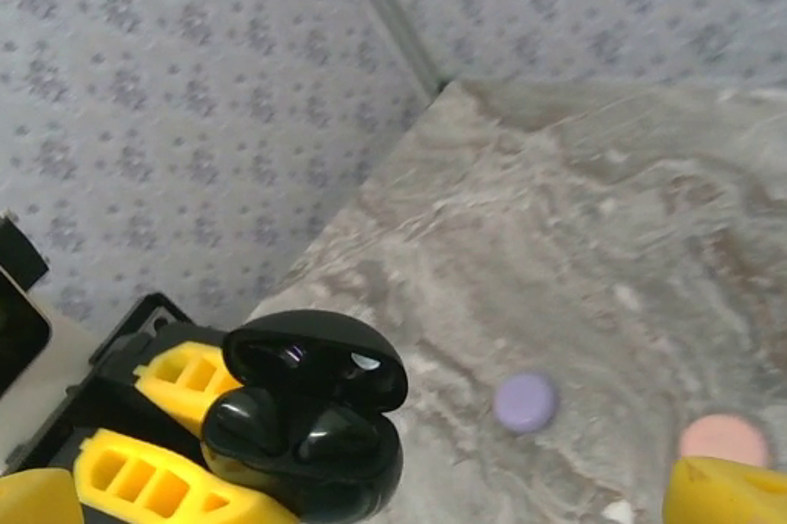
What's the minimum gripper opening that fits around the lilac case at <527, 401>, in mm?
Approximately 49 mm.
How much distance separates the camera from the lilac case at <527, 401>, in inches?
Approximately 18.5 in.
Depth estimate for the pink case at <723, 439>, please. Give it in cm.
Approximately 37.5 cm.
